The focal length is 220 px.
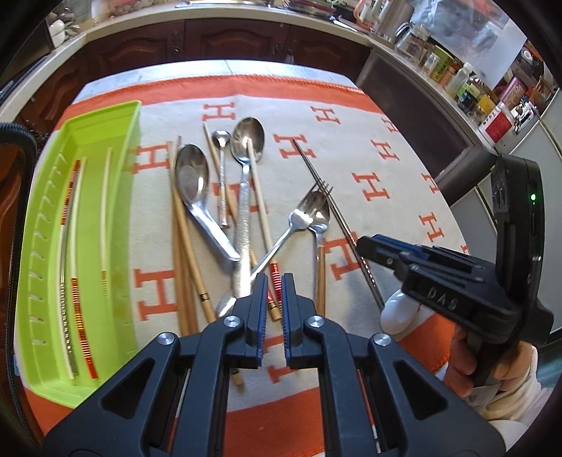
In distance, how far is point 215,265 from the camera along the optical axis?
17.7 centimetres

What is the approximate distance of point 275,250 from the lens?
7.53 inches

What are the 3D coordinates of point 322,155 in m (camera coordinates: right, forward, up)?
(0.063, 0.276, 0.088)

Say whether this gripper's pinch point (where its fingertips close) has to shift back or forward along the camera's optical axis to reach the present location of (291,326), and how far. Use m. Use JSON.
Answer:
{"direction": "back", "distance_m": 0.051}

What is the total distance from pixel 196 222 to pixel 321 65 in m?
0.903

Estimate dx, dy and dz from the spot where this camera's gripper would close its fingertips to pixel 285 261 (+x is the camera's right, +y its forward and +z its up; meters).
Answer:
(0.008, 0.063, -0.001)

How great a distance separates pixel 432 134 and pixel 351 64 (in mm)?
486

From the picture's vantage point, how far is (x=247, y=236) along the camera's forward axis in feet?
0.633

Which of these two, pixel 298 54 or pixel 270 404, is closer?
pixel 270 404

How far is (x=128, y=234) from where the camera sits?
166 millimetres

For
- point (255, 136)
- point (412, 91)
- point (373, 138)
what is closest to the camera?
point (255, 136)

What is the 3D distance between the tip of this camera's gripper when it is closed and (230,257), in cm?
5.4

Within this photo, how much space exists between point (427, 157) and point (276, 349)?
803 millimetres

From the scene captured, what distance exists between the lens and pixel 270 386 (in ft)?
0.449

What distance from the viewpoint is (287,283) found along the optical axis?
11.0 centimetres

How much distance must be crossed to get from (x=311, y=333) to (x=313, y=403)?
5.03 inches

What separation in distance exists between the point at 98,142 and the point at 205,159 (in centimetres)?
17.1

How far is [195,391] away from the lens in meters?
0.044

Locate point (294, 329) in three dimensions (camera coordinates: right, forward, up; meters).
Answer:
(0.007, 0.078, -0.043)

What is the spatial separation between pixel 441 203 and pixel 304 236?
0.935ft

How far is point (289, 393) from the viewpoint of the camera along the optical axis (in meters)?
0.136

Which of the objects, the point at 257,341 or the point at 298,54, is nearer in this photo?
the point at 257,341

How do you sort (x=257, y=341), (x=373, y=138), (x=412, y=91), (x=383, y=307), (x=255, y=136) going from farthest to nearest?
(x=412, y=91)
(x=373, y=138)
(x=255, y=136)
(x=383, y=307)
(x=257, y=341)

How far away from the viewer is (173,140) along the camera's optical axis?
0.233m

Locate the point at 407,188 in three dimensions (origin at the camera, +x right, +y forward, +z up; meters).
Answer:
(0.203, 0.287, 0.052)

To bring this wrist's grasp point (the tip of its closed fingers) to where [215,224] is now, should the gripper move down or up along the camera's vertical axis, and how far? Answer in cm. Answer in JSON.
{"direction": "up", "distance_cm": 3.3}

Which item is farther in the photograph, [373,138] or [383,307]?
[373,138]
